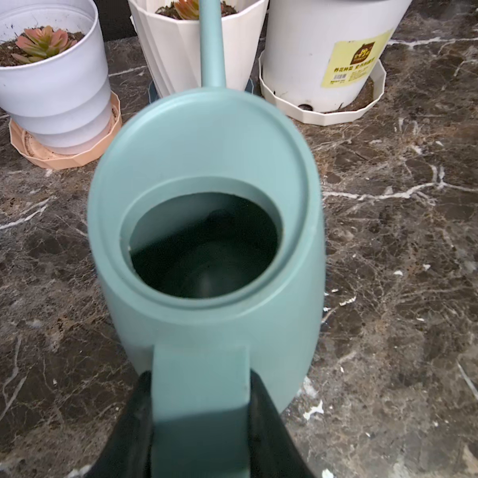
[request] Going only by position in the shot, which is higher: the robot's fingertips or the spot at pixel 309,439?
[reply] The robot's fingertips are higher in the shot.
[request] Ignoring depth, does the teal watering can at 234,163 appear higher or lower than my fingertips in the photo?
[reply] In the photo, the teal watering can at 234,163 appears higher than the fingertips.
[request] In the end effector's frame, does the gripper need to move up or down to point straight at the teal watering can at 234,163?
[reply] Go up.
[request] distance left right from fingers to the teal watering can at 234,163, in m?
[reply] 0.011 metres right, roughly.
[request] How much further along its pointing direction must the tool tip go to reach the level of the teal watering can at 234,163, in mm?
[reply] The teal watering can at 234,163 is 29 millimetres ahead.
